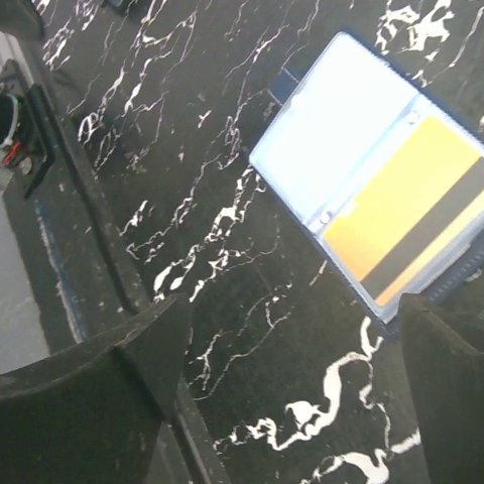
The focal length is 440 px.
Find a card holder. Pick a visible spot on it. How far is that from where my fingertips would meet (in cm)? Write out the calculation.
Where the fingertips would meet: at (293, 302), depth ≈ 14.9 cm
Card holder: at (330, 126), depth ≈ 24.7 cm
Ahead = object depth − fingertip depth = 24.7 − 14.9 = 9.8 cm
Right of the fingertips ≈ 1.9 cm
Down from the fingertips ≈ -8.7 cm
Straight-line distance = √(ahead² + right² + down²) = √(9.8² + 1.9² + (-8.7)²) = 13.2 cm
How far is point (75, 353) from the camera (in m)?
0.092
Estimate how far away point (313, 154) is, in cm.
25.3
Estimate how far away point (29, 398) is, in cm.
6.2
